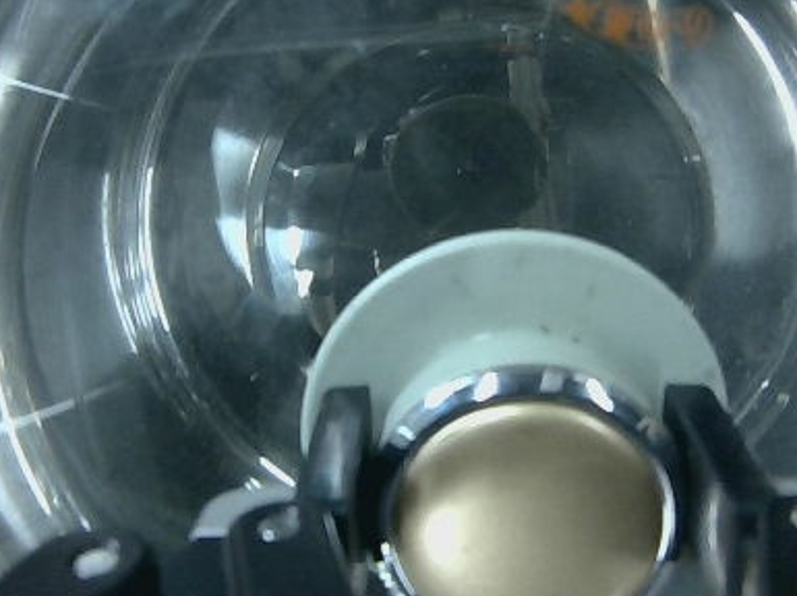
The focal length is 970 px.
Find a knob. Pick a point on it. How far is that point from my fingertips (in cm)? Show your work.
Where the fingertips would meet: pixel (519, 444), depth ≈ 15.9 cm
Knob: pixel (530, 514), depth ≈ 13.4 cm
Forward = object depth − fingertip depth = 13.4 − 15.9 = -2.5 cm
Right of the fingertips ≈ 0.0 cm
Down from the fingertips ≈ 0.4 cm
Total distance = √(forward² + right² + down²) = √((-2.5)² + 0.0² + 0.4²) = 2.5 cm
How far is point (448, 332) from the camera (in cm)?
15.2
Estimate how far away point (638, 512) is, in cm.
13.3
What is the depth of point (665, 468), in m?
0.133
